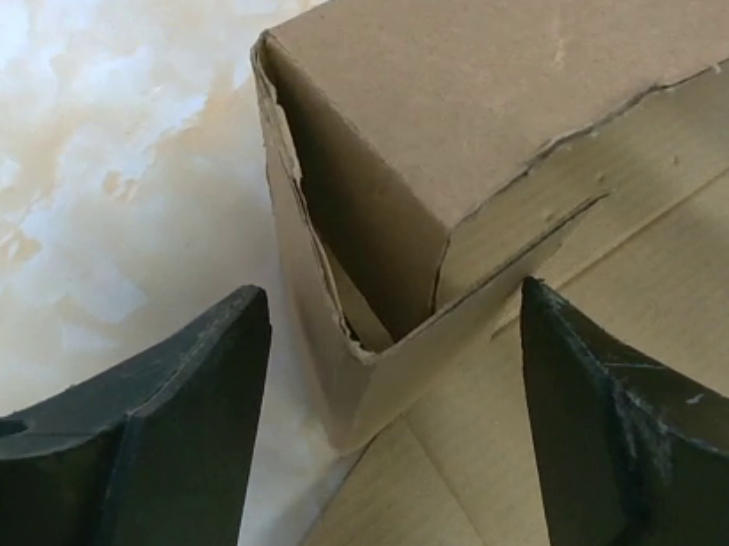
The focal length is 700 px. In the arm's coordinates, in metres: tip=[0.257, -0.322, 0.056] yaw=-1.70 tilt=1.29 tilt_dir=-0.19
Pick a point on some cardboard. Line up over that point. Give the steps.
Cardboard: pixel (435, 103)
Spot straight below the gripper: (391, 301)
Gap right in the picture ≈ -0.005 m (measured in the arm's xy plane; from this camera angle, the point appears right of the landing spot)
Gap up in the picture ≈ 0.013 m
Picture right, in the arm's axes = (cos(yaw), sin(yaw)) = (cos(-1.70), sin(-1.70)) = (-0.129, -0.992)
Picture up, in the arm's axes = (-sin(yaw), cos(yaw)) = (0.992, -0.129)
Move = gap right * picture right + gap up * picture up = -0.005 * (-0.129, -0.992) + 0.013 * (0.992, -0.129) = (0.014, 0.003) m
New position = tip + move = (0.257, -0.322) + (0.014, 0.003) = (0.271, -0.319) m
Distance to move = sqrt(0.014^2 + 0.003^2) = 0.014 m
Lined up already (within 0.02 m)? 0.014 < 0.02, so yes
